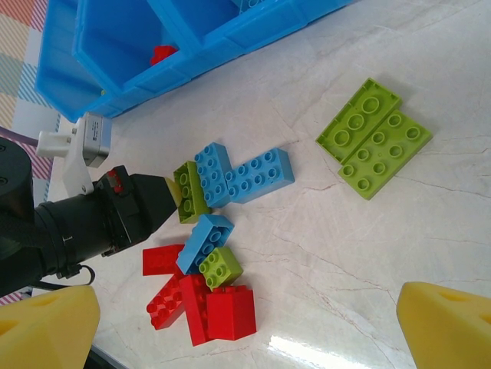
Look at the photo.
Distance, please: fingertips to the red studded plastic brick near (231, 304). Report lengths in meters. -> The red studded plastic brick near (231, 304) is 0.183 meters away.
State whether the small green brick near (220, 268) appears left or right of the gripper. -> Left!
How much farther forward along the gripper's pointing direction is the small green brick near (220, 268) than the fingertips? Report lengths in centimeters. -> Still 15.4 centimeters.
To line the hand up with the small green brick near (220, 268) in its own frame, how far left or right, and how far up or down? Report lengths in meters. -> The alignment correction needed for the small green brick near (220, 268) in the gripper frame is 0.022 meters left and 0.124 meters down.
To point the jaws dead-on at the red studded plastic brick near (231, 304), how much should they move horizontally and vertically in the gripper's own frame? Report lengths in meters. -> The in-plane displacement from the gripper axis to the red studded plastic brick near (231, 304) amounts to 0.011 meters left and 0.136 meters down.
